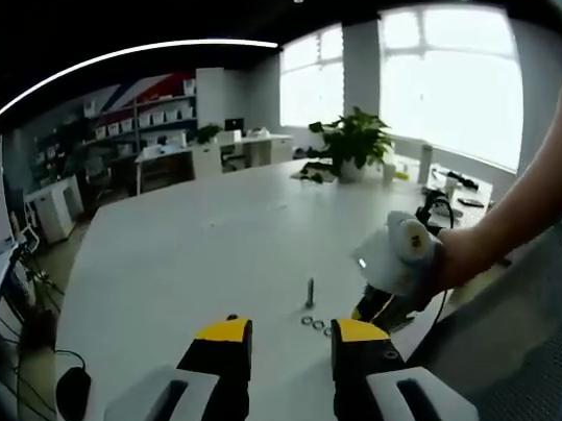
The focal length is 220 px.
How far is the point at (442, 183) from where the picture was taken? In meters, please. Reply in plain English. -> The point at (442, 183) sits about 1.05 metres away.
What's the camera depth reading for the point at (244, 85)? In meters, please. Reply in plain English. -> Roughly 5.42 metres from the viewpoint.
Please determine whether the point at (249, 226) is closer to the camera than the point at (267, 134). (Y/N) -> Y.
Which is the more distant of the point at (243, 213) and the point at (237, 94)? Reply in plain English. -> Looks like the point at (237, 94).
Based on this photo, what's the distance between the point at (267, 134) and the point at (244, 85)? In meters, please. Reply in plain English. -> 2.86 metres
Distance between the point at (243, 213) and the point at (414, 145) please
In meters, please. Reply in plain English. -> Looks like 2.35 metres.
